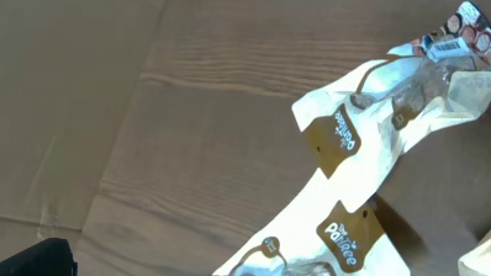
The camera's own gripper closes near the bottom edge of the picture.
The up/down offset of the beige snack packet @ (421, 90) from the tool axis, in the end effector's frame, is 0.075 m down.
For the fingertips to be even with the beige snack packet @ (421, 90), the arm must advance 0.300 m.
